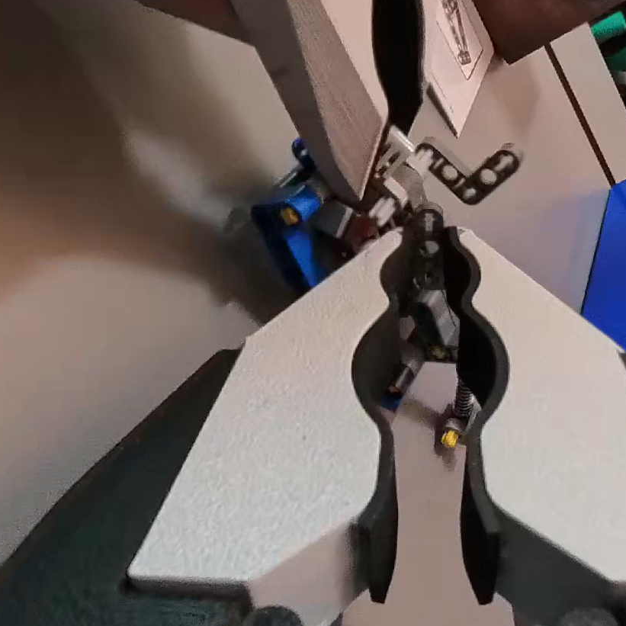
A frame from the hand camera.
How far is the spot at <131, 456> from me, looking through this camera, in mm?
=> 83 mm
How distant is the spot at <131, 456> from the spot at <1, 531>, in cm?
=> 4.8 cm
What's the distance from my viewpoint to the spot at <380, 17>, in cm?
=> 14.2 cm
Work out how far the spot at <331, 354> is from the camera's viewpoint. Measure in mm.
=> 95 mm
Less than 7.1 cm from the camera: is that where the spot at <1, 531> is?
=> no
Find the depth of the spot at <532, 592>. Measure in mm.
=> 68 mm
